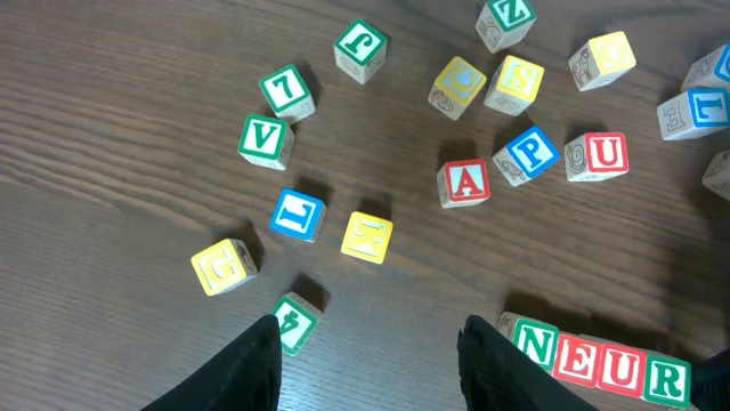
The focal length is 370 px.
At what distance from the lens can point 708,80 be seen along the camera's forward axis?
28.4 centimetres

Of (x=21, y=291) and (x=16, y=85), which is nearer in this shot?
(x=21, y=291)

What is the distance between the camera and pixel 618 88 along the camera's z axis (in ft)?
1.00

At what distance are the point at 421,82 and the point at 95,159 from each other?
27.1cm

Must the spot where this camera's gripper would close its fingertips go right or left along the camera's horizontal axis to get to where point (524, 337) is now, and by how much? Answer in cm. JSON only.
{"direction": "right", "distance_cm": 10.6}

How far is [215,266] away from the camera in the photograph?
0.832 feet

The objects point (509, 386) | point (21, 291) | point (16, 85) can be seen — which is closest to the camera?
point (509, 386)

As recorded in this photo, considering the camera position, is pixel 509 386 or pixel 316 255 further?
pixel 316 255

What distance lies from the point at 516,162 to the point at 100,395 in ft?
1.14

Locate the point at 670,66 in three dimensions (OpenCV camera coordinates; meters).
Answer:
(0.255, -0.117, 0.310)

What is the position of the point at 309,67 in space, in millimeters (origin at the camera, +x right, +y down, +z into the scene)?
(-48, -114, 307)

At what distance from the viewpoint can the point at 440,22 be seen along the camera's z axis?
31.4cm

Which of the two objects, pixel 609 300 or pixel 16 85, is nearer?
pixel 609 300

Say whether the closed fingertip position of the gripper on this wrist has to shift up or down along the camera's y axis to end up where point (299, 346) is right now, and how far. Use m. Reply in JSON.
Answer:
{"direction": "down", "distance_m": 0.060}

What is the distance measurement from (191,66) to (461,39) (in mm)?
227

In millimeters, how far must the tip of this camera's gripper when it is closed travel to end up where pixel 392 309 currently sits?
191

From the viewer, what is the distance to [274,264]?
28.4 cm

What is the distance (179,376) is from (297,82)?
0.23 metres

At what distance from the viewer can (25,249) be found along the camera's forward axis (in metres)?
0.28

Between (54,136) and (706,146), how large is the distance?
530 mm

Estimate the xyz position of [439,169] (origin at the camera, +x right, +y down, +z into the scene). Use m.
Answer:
(0.057, -0.029, 0.295)

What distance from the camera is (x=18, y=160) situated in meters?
0.29

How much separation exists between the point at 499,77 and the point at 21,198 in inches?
15.04

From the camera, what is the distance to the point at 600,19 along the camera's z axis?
0.32 metres

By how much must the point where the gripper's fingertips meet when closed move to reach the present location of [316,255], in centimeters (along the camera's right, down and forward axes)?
(-3.9, 0.4, 19.0)

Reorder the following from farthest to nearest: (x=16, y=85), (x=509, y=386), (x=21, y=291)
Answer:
1. (x=16, y=85)
2. (x=21, y=291)
3. (x=509, y=386)

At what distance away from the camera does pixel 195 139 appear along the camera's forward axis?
0.975 feet
